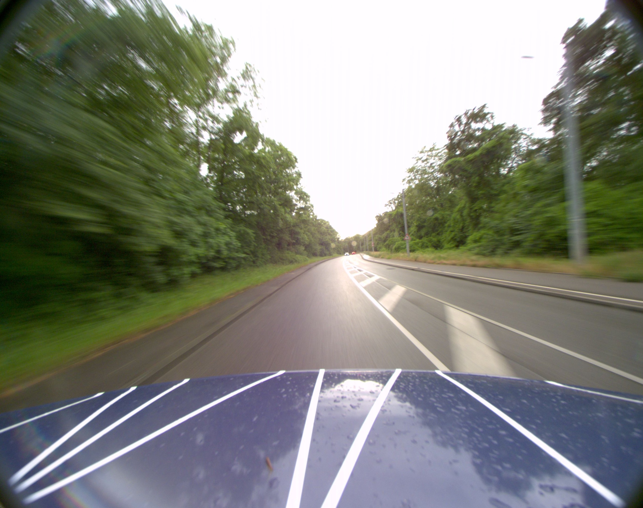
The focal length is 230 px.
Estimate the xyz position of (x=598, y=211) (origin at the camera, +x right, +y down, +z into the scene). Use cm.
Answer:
(1250, -205, 1024)

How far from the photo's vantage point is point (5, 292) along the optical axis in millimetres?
4586

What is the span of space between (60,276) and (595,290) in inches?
562

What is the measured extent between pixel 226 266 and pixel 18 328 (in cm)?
1083

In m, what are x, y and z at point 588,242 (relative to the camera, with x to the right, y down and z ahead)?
(11.93, -0.62, 10.13)

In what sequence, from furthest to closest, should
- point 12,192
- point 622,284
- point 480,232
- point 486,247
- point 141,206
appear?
point 480,232 → point 486,247 → point 622,284 → point 12,192 → point 141,206

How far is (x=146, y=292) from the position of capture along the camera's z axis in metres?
8.35

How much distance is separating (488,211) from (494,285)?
18982 mm

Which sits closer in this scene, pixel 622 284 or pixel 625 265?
pixel 622 284

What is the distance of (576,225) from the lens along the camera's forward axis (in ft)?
30.1

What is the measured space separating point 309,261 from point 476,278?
83.2 feet

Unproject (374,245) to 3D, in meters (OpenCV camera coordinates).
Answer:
(17.13, -3.55, 74.48)

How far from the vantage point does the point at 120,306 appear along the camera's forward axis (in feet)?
21.9

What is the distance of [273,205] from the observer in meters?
19.4

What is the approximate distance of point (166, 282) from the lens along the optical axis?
962 centimetres

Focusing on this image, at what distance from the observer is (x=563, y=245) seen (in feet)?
36.9

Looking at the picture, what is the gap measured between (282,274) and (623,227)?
18.2m

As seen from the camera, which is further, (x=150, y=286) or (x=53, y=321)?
(x=150, y=286)

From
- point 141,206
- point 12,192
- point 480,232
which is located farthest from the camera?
point 480,232

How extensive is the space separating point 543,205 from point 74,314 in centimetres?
1934

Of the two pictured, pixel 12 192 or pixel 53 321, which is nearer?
pixel 53 321

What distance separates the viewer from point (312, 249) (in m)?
54.0

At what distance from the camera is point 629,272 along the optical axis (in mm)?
7277
